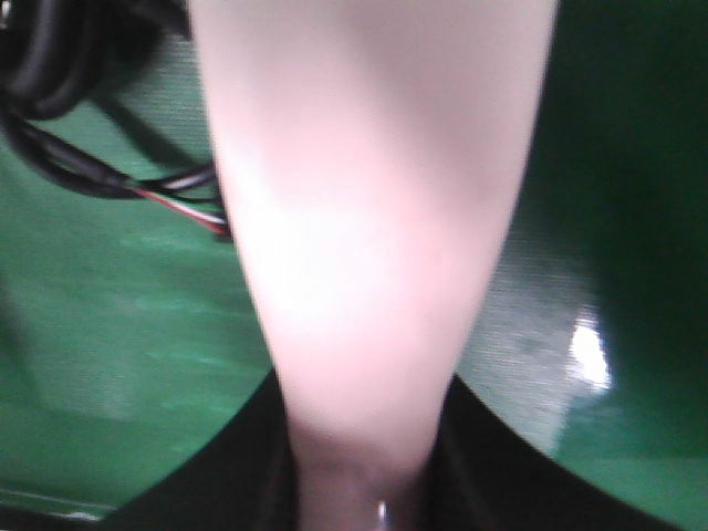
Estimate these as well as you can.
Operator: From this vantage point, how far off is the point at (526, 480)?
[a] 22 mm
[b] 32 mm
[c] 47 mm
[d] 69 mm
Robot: d
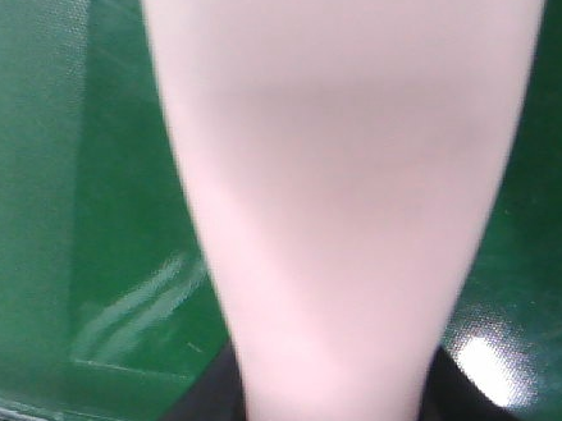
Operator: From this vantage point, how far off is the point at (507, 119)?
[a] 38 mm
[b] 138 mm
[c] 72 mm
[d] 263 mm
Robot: b
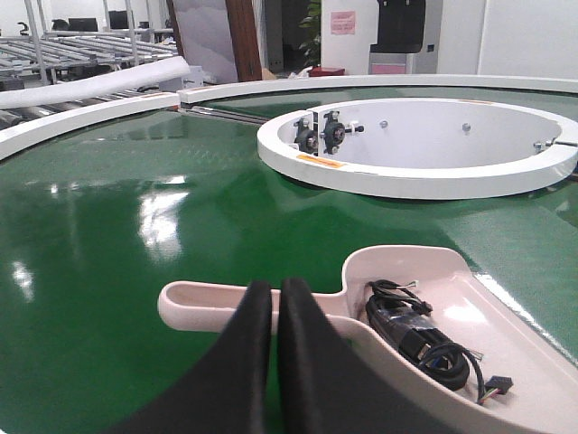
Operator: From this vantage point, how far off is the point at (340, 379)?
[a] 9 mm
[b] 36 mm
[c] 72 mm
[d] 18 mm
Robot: c
